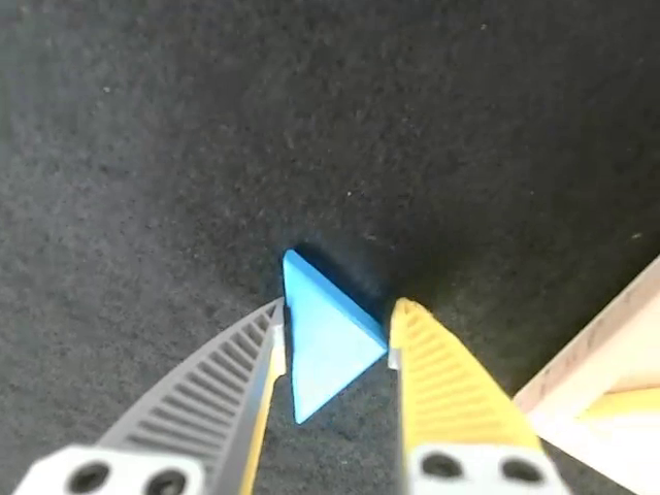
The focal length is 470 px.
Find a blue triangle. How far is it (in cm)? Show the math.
Location: (325, 341)
Endpoints: (293, 336), (380, 330)
Size in pixels = sqrt((380 - 293)**2 + (336 - 330)**2) = 87 px
Real size ~ 2.0 cm
Depth = focal length * real size / size in pixels = 470 * 2.0 / 87 = 10.8 cm
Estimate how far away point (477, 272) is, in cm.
10.2
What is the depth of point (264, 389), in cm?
9.9
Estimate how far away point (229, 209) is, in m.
0.100
